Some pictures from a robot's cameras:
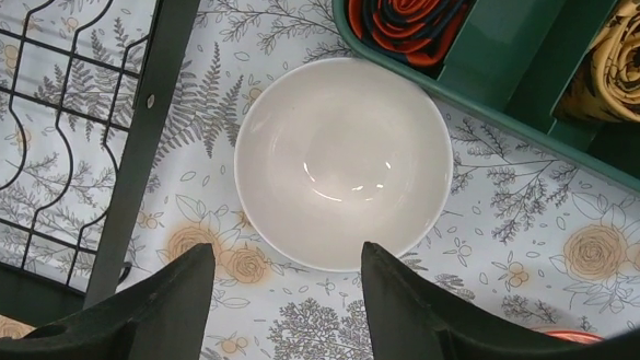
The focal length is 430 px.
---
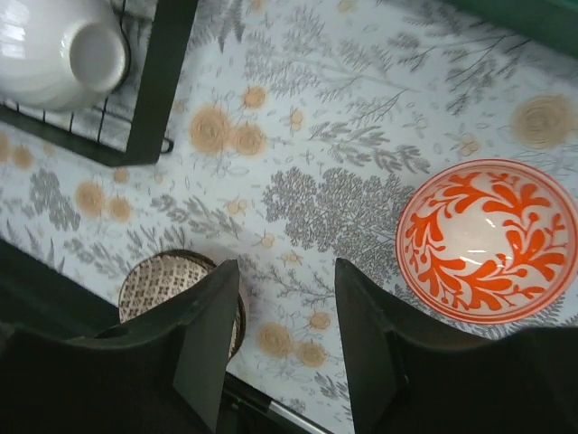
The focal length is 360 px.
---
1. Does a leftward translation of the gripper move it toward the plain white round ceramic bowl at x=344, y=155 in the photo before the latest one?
No
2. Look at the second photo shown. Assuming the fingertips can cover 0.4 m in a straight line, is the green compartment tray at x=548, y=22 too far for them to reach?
No
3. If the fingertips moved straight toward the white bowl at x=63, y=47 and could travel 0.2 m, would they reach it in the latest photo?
No
